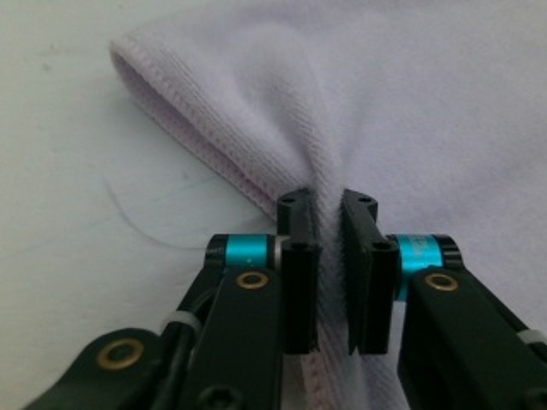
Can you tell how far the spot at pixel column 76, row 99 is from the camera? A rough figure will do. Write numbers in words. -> One hundred thirty-four millimetres.
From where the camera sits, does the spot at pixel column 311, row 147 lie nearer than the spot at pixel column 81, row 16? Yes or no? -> Yes.
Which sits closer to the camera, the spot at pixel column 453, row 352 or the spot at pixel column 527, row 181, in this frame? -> The spot at pixel column 453, row 352.
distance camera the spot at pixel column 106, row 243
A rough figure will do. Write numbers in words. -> One hundred eight millimetres.
